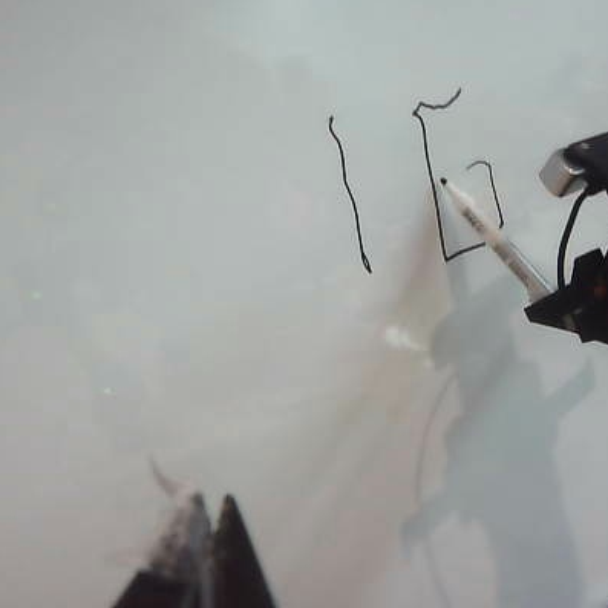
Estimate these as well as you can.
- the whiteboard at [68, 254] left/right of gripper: Left
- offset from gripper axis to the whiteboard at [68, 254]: Left by 15 cm and down by 18 cm
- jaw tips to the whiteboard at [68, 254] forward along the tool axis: 37 cm
